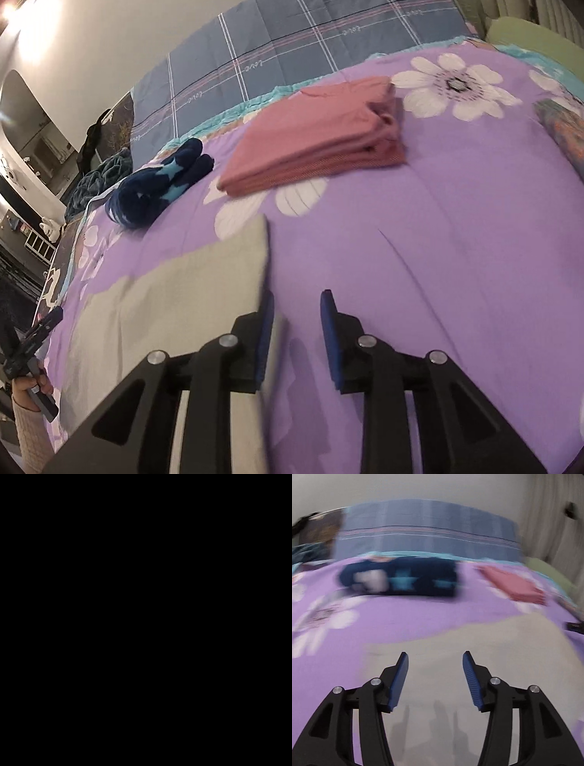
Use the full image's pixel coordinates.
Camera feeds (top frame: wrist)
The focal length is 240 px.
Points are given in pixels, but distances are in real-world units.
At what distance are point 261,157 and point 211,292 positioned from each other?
0.146 m

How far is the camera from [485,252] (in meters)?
0.105

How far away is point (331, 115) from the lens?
24.6cm

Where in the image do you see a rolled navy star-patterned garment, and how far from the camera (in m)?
(158, 183), 0.349 m

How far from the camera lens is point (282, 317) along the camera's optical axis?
0.146 metres

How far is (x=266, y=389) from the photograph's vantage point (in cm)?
12.2

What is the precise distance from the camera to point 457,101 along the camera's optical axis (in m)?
0.256

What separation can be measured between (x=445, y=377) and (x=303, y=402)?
8.3 cm

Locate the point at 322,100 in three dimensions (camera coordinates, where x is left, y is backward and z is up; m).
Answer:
(-0.044, -0.308, 0.201)

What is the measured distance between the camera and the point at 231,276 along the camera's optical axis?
18.4 cm

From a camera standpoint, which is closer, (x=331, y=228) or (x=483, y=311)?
(x=483, y=311)

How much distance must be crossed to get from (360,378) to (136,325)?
24.7 cm

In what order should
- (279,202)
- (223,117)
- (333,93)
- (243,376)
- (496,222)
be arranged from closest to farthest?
(243,376) < (496,222) < (279,202) < (333,93) < (223,117)

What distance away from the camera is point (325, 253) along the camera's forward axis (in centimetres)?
16.1

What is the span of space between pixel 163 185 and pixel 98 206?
575 mm

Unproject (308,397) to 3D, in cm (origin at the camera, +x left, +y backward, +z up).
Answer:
(-0.9, -11.0, -8.9)

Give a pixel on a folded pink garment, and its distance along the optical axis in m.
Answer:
(321, 141), 0.205 m

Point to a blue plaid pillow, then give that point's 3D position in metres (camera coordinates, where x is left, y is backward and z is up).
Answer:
[294, 40], at (-0.007, -0.600, 0.662)

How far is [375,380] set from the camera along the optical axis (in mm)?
61

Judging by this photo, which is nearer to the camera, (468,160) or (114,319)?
(468,160)
